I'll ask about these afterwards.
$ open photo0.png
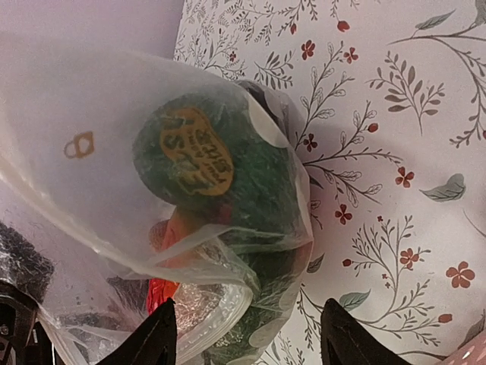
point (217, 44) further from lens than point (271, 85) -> Yes.
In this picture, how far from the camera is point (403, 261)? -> Somewhere near 13.6 cm.
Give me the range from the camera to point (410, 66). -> It's roughly 12.4 cm from the lens.
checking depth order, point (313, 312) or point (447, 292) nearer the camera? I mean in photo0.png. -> The closer one is point (447, 292).
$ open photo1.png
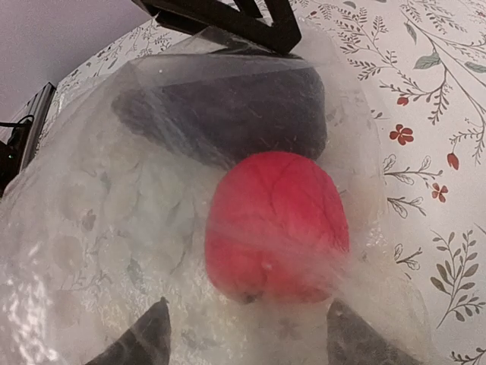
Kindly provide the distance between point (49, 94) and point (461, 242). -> The distance is about 64.2 cm.
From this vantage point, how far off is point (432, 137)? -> Its depth is about 13.9 cm.
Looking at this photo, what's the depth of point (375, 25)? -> Roughly 20.3 cm from the viewpoint.
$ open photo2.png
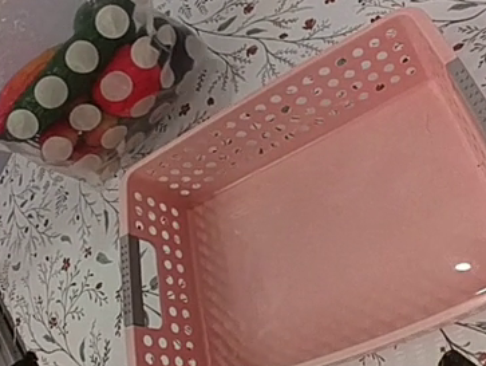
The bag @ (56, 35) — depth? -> The depth is 36.6 cm.
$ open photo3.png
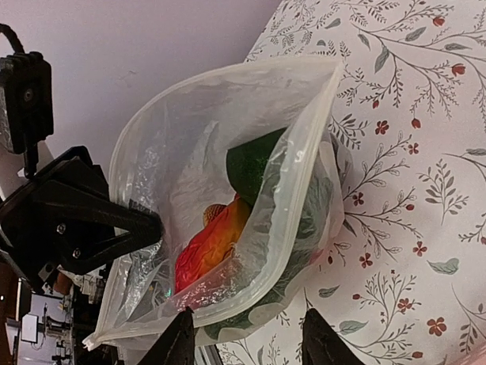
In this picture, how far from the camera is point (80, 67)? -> 47.4 cm from the camera.
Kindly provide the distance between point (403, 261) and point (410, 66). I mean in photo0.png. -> It's about 12.0 cm.
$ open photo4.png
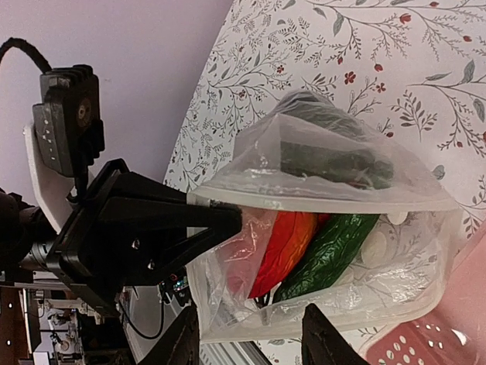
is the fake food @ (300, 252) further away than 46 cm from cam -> No.
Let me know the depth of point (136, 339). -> About 73.7 cm from the camera.
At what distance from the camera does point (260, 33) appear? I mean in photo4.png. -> Point (260, 33) sits about 42.8 cm away.
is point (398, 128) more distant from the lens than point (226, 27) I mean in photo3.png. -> No.
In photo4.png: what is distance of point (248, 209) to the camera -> About 16.8 cm.
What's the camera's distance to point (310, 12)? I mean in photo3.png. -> The camera is 40.7 cm from point (310, 12).
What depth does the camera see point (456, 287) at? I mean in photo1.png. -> It's roughly 9.8 cm from the lens.
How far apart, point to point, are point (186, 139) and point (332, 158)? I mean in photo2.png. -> roughly 12.5 cm
